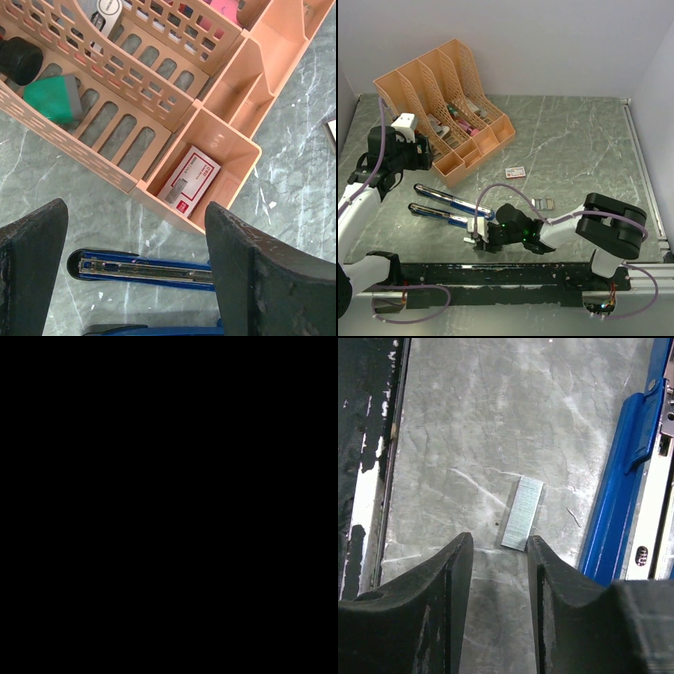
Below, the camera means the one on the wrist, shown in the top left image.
Query: What lateral offset do the fingertips have to make up to be aligned with the white-and-red box near [190, 179]? A rough figure will do.
Result: Maybe 5 centimetres right.
Query: Would moving the gripper 5 centimetres in its pointing direction leave it still before the white-and-red box near [190, 179]? Return a boolean.
Result: True
